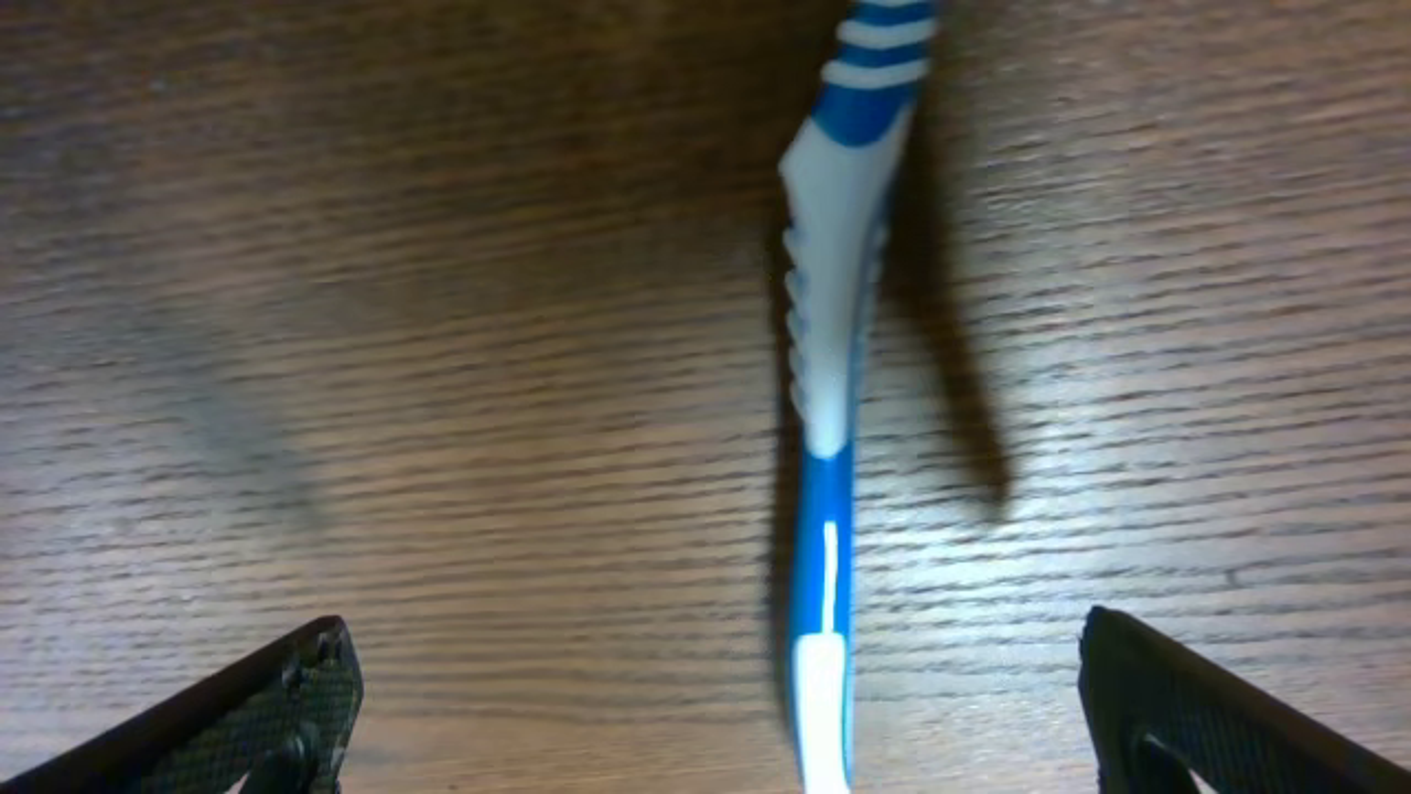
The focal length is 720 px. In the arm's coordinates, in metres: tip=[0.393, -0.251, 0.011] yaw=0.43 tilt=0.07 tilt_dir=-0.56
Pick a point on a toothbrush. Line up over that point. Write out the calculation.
Toothbrush: at (845, 151)
Going straight down, the gripper lands at: (694, 559)
Gap right in the picture ≈ 0.016 m
Gap up in the picture ≈ 0.063 m
Picture right, in the arm's axes = (cos(yaw), sin(yaw)) = (cos(0.43), sin(0.43)) = (0.909, 0.417)
Picture up, in the arm's axes = (-sin(yaw), cos(yaw)) = (-0.417, 0.909)
Move = gap right * picture right + gap up * picture up = 0.016 * (0.909, 0.417) + 0.063 * (-0.417, 0.909) = (-0.012, 0.064) m
Goal = tip + move = (0.393, -0.251) + (-0.012, 0.064) = (0.381, -0.187) m
Length of the move = sqrt((-0.012)^2 + 0.064^2) = 0.065 m
Already lined up (within 0.02 m)? 0.065 >= 0.02, so no
